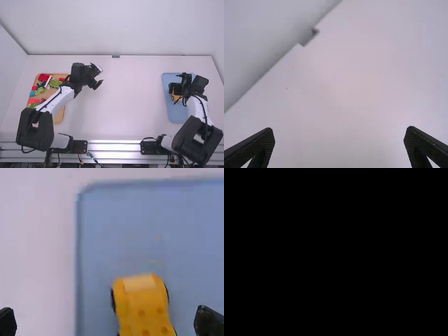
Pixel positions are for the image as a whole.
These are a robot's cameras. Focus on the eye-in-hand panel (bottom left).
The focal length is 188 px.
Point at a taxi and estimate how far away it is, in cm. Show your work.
Position in the image: (144, 319)
Edge pixels: (119, 324), (168, 316)
Size in the image = sqrt((168 - 119)^2 + (324 - 316)^2) = 50 px
Real size: about 4.6 cm
Distance = focal length * real size / size in the image = 188 * 4.6 / 50 = 17.3 cm
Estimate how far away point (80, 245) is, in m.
0.25
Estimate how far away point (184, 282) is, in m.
0.23
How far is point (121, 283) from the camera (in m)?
0.20
